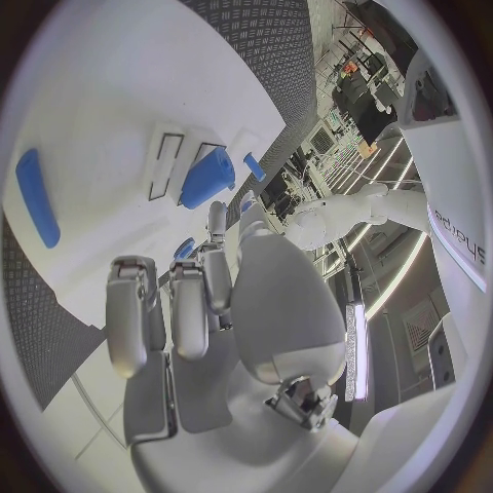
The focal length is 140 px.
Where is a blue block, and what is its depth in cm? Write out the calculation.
Pixel: (209, 178)
Endpoints: (197, 163), (214, 195)
Apparent span = sqrt((214 - 197)**2 + (195 - 163)**2) = 36 px
True span ~ 3.1 cm
Depth = focal length * true span / apparent span = 140 * 3.1 / 36 = 12.1 cm
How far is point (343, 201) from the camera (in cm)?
33.6
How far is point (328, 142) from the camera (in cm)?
190.8
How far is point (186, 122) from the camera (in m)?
0.091
